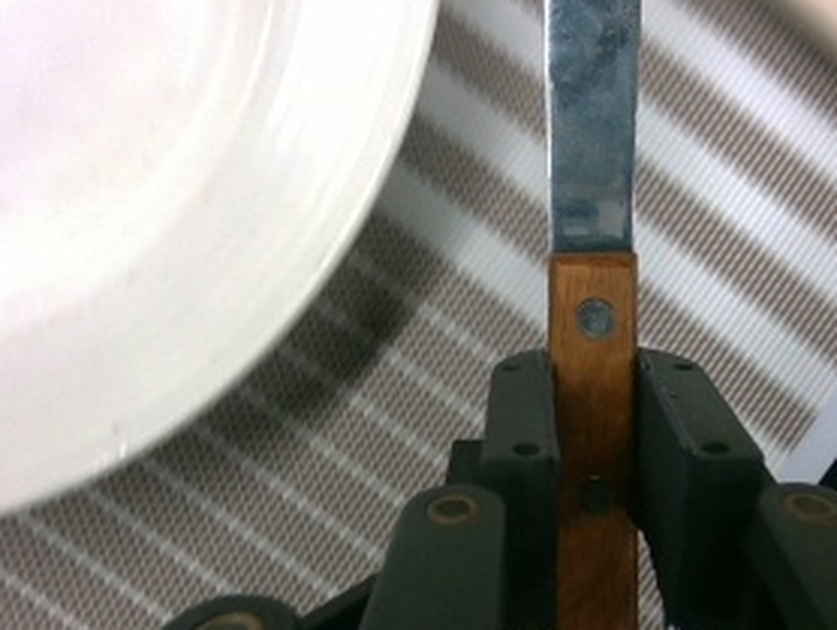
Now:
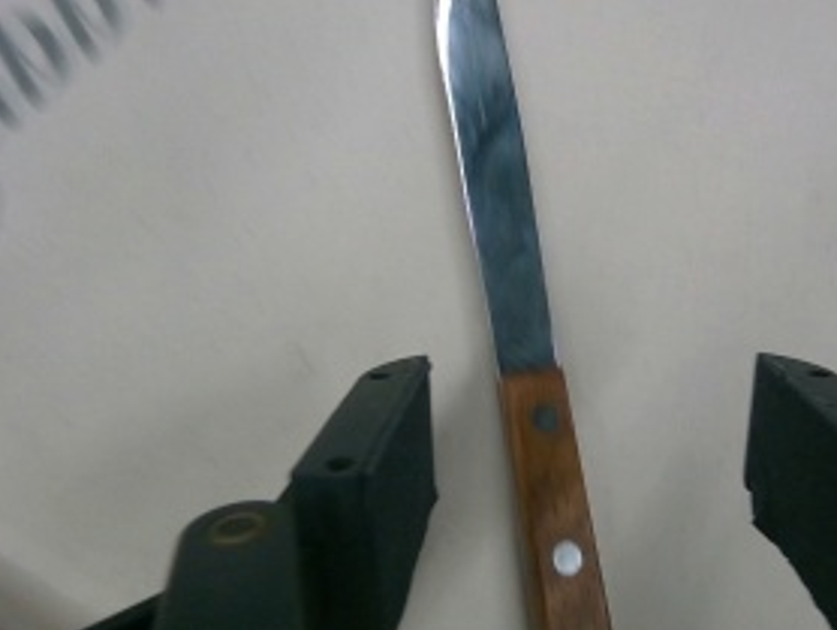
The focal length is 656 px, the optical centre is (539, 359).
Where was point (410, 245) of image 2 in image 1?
out of view
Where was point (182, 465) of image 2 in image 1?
out of view
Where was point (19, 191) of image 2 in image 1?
out of view
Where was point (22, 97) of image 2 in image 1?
out of view
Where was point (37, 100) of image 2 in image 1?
out of view
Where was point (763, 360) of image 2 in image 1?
on the gripper
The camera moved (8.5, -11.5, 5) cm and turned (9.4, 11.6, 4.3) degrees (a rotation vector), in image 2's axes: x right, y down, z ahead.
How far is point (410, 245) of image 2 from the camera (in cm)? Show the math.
In image 1: out of view, so can't triangulate
Depth by eye ≈ 13.8 cm
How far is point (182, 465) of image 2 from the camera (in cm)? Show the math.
In image 1: out of view, so can't triangulate
Depth by eye ≈ 12.2 cm
